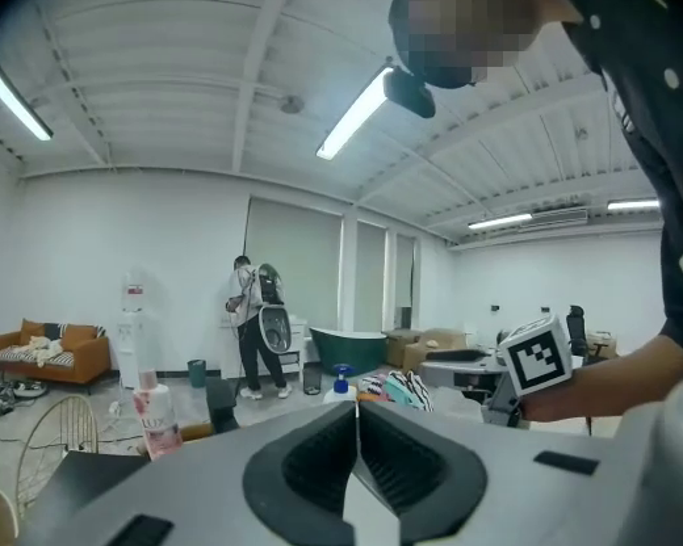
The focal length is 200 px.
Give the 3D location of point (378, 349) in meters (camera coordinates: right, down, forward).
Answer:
(0.554, 1.138, 2.753)

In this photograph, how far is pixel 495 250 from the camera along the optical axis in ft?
12.46

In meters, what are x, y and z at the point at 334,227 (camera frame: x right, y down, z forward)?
(-0.125, -0.777, 3.368)

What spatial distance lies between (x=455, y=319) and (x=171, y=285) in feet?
18.50

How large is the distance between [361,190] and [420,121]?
1.50 meters

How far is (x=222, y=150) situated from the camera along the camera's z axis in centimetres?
217.4

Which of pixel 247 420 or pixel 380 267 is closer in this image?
pixel 247 420

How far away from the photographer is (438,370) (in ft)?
0.74

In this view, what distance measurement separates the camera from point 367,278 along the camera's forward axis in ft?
11.58

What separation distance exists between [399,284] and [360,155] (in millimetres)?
2542

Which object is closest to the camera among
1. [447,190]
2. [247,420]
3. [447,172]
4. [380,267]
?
[247,420]

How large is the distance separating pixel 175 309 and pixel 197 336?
0.45m

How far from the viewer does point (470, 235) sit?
4280 millimetres

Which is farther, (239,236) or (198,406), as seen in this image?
(239,236)

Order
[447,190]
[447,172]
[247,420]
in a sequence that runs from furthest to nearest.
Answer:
1. [447,190]
2. [447,172]
3. [247,420]

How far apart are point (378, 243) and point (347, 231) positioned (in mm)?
728

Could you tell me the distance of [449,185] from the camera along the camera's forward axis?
270.8 centimetres

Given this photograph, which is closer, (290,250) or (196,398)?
(196,398)

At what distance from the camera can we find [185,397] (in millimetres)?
1524

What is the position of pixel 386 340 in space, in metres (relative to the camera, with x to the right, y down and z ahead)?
(0.703, 1.047, 2.896)

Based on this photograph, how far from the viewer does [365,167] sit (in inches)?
102.41

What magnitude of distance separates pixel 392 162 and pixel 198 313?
10.327ft

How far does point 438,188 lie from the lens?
2827 millimetres
